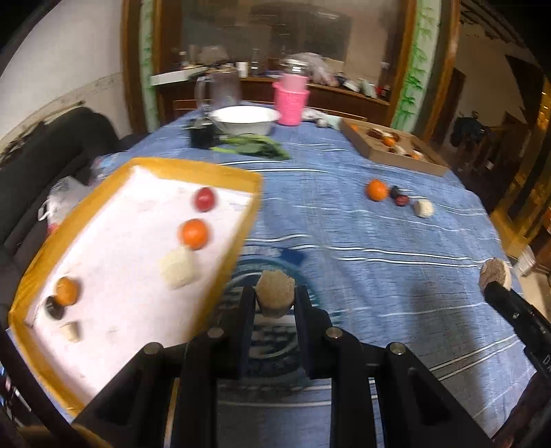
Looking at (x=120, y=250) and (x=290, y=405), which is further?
(x=120, y=250)

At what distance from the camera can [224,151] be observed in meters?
0.359

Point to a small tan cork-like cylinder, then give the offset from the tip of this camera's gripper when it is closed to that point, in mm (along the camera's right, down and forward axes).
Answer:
(274,291), offset (1, -6, -19)

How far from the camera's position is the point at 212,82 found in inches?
16.25

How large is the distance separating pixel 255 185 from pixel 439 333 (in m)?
0.293

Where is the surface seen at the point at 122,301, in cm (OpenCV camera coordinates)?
(-15.1, 6.4, 16.5)

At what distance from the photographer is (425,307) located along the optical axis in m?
0.191

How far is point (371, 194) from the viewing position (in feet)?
1.004

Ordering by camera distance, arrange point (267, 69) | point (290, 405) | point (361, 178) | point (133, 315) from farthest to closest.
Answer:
1. point (267, 69)
2. point (361, 178)
3. point (133, 315)
4. point (290, 405)

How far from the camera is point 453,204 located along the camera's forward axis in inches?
13.91

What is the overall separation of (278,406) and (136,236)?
23.9 cm

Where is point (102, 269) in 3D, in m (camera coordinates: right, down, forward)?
(-0.197, 0.037, 0.183)

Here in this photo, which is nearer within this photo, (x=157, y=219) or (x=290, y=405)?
(x=290, y=405)

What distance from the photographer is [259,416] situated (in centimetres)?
11.9

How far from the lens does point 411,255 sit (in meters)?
0.243

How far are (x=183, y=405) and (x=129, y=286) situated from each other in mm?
183

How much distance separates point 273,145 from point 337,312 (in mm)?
290

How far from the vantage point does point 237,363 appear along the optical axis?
6.5 centimetres

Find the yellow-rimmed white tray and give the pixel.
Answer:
[45, 248]
